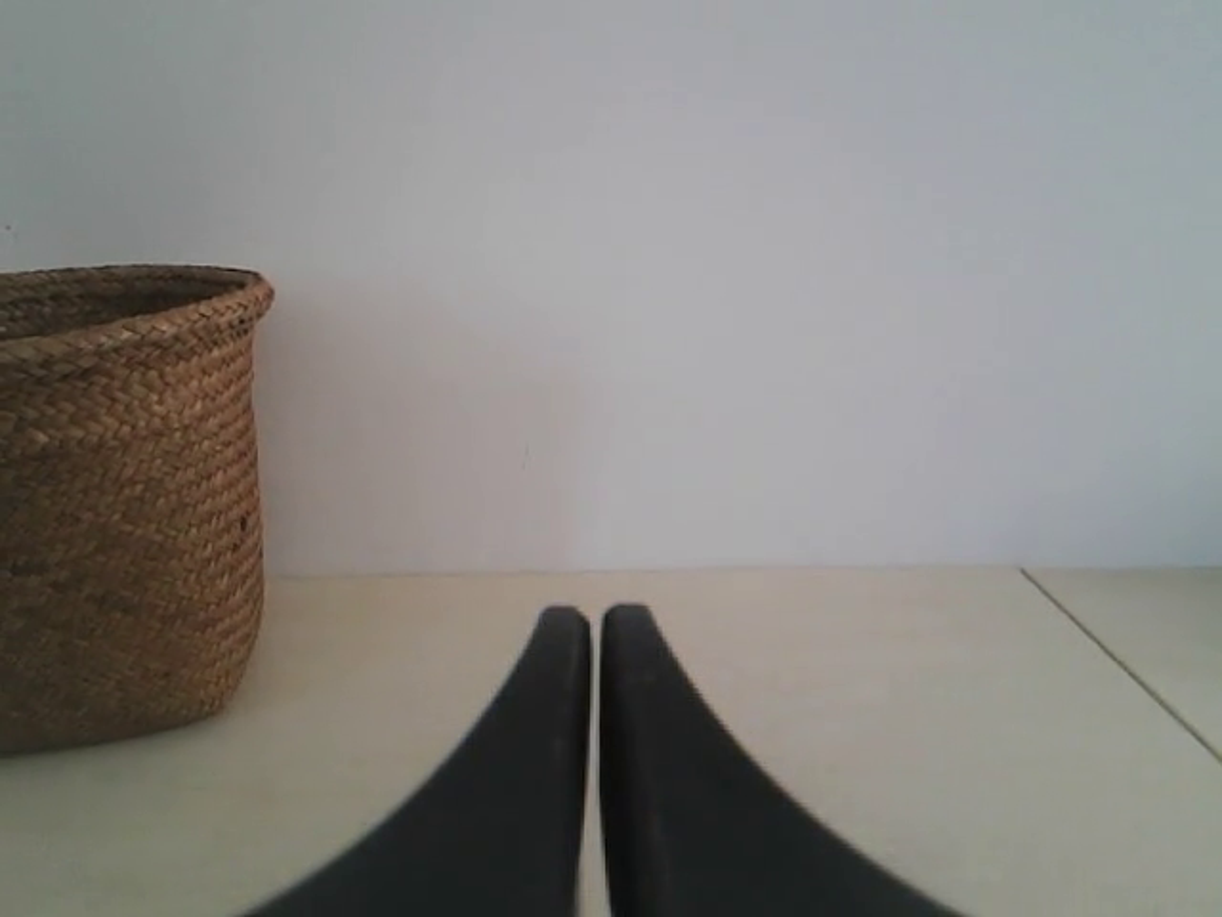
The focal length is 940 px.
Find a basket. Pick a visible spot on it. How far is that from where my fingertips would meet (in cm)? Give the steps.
Where the fingertips would meet: at (603, 665), depth ≈ 12.0 cm
Basket: at (128, 463), depth ≈ 46.5 cm
Forward = object depth - fingertip depth = 46.5 - 12.0 = 34.5 cm
Right of the fingertips ≈ -23.4 cm
Down from the fingertips ≈ -0.8 cm
Straight-line distance = √(forward² + right² + down²) = √(34.5² + (-23.4)² + (-0.8)²) = 41.7 cm
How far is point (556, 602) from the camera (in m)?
0.66
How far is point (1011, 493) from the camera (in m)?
0.69
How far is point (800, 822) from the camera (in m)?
0.07
